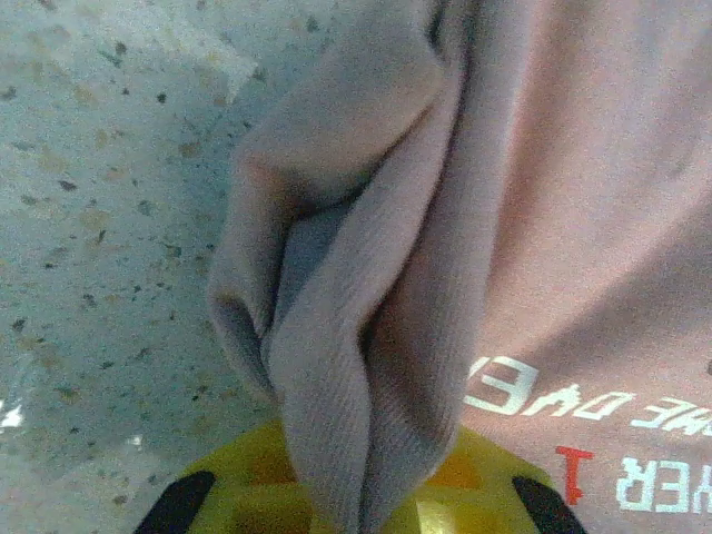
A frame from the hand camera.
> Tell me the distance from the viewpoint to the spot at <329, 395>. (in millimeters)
~62 mm.
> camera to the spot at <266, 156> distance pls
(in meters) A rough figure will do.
~0.07 m.
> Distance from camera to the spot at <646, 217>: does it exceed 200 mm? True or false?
False.
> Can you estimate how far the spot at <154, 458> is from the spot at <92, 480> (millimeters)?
~11 mm.
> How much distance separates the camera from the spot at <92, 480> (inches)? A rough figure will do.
~3 in.
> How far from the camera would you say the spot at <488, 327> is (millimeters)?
~93 mm.
